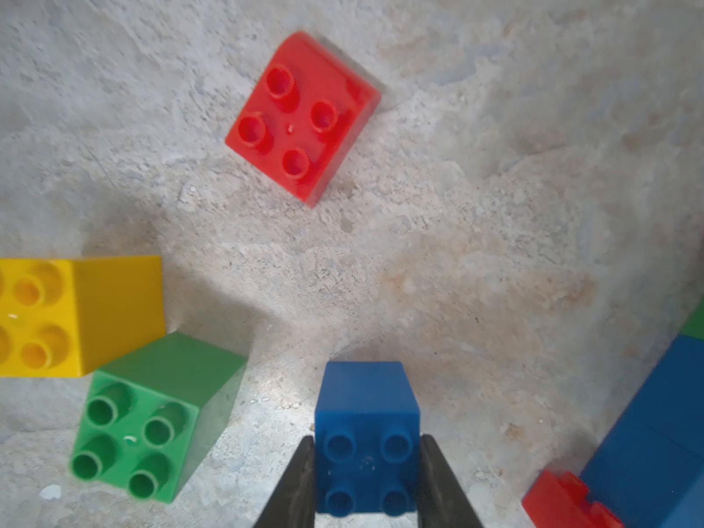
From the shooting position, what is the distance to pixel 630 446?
0.369ft

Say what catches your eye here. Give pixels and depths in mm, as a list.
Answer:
- small blue brick [365,410]: 84 mm

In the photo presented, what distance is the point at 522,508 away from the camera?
4.97 inches

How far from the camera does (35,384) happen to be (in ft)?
0.423

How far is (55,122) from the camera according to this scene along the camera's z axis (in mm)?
119

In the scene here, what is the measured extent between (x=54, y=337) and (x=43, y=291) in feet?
0.041

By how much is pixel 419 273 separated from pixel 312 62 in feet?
0.259

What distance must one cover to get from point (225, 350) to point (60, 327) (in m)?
0.050

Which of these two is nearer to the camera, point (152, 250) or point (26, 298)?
point (26, 298)

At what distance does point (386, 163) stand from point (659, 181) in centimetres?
11.1

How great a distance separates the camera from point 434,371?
12.3 cm

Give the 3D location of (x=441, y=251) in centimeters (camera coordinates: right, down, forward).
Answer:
(3.6, -0.4, 11.9)

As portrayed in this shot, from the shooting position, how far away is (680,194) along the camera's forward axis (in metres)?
0.114

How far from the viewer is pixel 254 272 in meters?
0.122

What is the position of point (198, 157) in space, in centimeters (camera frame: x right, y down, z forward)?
(-5.8, -3.8, 11.9)

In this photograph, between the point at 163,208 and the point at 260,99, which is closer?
the point at 260,99

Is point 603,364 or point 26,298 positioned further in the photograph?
point 603,364

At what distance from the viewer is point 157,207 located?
0.121 metres
